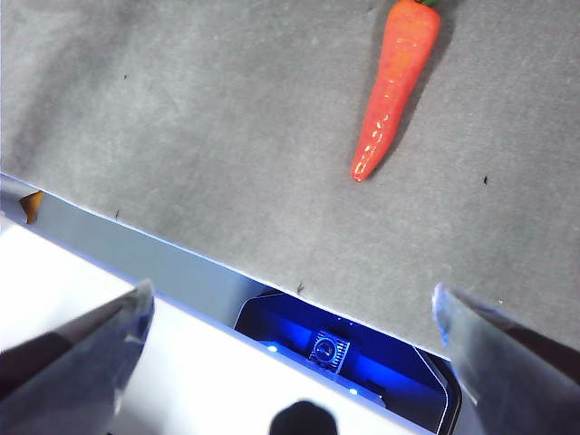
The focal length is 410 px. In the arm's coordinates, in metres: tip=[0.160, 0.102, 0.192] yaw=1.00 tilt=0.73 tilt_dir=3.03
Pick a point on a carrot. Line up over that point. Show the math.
Carrot: at (398, 81)
Going straight down, the gripper lands at: (387, 316)
Gap right in the image ≈ 0.022 m
Gap up in the image ≈ 0.170 m
Image right, in the arm's axes = (cos(yaw), sin(yaw)) = (cos(1.00), sin(1.00)) = (0.540, 0.841)
Image up, in the arm's axes = (-sin(yaw), cos(yaw)) = (-0.841, 0.540)
Move = gap right * image right + gap up * image up = 0.022 * (0.540, 0.841) + 0.170 * (-0.841, 0.540) = (-0.131, 0.110) m
Goal = tip + move = (0.160, 0.102) + (-0.131, 0.110) = (0.029, 0.212) m
Length of the move = sqrt((-0.131)^2 + 0.110^2) = 0.171 m
Lined up to begin with (within 0.02 m)? 0.171 >= 0.02, so no
